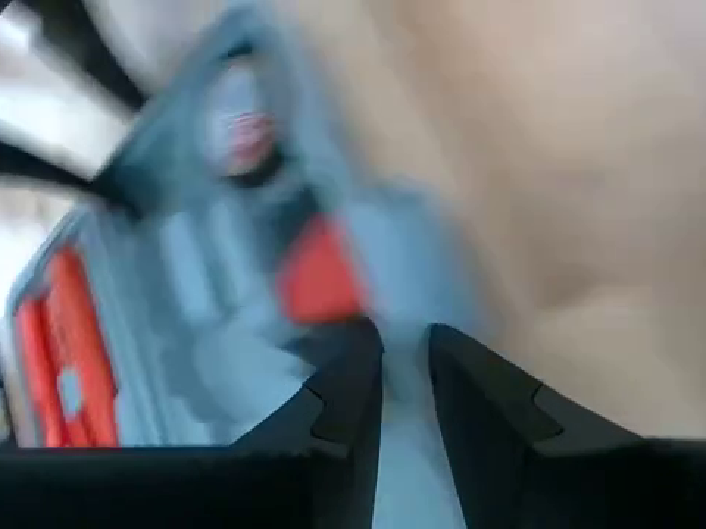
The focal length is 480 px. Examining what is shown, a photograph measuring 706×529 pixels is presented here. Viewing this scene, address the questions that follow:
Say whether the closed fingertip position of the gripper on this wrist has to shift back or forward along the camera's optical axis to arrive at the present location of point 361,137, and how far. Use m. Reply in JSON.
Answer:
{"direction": "forward", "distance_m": 0.043}

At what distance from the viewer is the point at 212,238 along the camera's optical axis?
0.588ft

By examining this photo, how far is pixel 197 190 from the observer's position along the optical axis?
0.184m

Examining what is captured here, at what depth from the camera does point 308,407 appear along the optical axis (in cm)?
6.7

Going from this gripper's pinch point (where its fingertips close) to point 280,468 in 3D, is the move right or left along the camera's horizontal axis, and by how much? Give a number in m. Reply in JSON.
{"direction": "left", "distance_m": 0.019}

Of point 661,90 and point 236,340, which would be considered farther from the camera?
point 236,340

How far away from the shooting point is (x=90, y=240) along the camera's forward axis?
0.719 feet

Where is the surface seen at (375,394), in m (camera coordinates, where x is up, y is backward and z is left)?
(-0.020, -0.075, -0.004)

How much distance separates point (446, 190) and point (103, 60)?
5.77 inches

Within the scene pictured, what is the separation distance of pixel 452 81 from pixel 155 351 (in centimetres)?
15.4

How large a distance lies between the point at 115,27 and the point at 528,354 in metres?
0.255

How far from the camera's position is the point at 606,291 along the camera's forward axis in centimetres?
10.9

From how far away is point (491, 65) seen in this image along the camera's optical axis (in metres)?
0.125

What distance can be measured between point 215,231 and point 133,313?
60 mm

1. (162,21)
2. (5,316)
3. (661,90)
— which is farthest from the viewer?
(5,316)

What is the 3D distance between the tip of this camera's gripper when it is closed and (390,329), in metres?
0.020

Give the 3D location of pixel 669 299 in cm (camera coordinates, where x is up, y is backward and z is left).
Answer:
(-0.8, -10.1, -6.9)

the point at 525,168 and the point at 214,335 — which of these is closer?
the point at 525,168

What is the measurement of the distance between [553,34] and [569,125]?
0.90 inches

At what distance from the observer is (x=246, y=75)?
16.3cm

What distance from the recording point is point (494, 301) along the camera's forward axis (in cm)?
12.6

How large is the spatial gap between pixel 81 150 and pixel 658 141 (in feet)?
0.934

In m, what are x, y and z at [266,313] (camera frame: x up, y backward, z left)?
(-0.017, -0.163, 0.029)

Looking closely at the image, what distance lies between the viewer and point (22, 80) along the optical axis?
1.078 feet

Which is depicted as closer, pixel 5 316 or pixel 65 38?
pixel 65 38

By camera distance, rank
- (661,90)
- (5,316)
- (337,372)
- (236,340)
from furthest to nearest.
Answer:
(5,316) → (236,340) → (661,90) → (337,372)

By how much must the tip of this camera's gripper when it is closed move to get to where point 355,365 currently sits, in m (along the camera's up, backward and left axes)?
(0.002, 0.026, 0.014)
